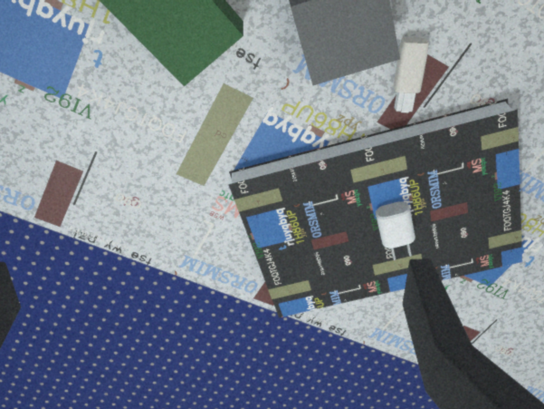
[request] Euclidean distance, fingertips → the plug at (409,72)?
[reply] about 12.3 inches
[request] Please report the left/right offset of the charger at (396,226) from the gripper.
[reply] 4.2 inches right
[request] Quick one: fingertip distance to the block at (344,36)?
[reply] about 10.3 inches
